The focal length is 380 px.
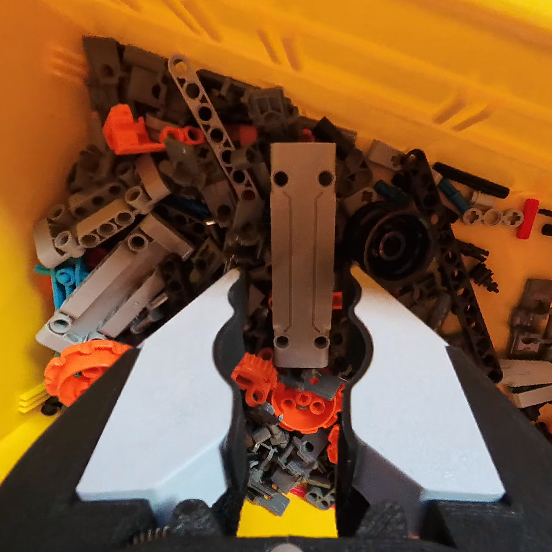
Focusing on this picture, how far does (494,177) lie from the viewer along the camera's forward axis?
0.14m

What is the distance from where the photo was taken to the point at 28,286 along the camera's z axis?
17.0cm

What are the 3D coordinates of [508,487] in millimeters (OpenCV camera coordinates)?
(39, 36, 58)

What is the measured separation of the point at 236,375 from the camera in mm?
160

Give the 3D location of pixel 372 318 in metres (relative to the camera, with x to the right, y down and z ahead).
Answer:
(0.027, 0.012, 0.102)

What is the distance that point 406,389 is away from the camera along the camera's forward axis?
3.08 inches

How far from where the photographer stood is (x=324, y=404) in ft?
0.57

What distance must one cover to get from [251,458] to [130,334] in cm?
8.8

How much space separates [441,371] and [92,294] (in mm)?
134

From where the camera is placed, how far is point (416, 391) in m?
0.08

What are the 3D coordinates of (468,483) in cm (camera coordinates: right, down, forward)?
(3.3, 3.5, 5.9)

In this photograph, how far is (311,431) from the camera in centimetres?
17.7

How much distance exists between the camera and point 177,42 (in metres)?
0.12

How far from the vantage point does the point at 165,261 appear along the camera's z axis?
5.90 inches
